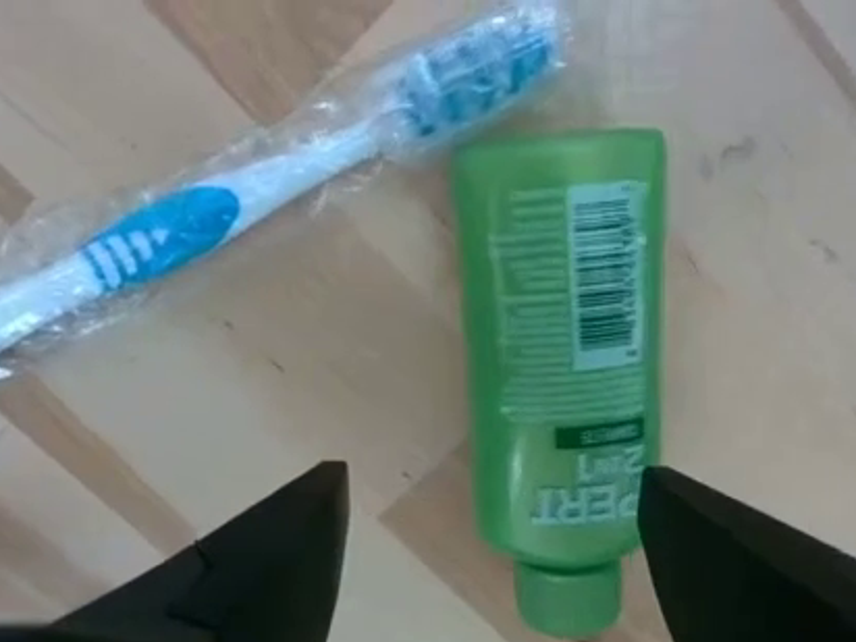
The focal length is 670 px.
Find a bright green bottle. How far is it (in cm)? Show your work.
Pixel: (566, 375)
Opposite edges: (558, 134), (558, 636)
Apparent span = 636 - 134 = 502 px
Actual span ≈ 9.9 cm
Depth = focal length × actual span / apparent span = 670 × 9.9 / 502 = 13.2 cm
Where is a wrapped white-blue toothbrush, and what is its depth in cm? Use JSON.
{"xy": [181, 219], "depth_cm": 13.0}
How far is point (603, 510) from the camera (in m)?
0.129
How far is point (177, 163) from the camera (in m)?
0.136
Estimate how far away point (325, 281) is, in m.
0.142
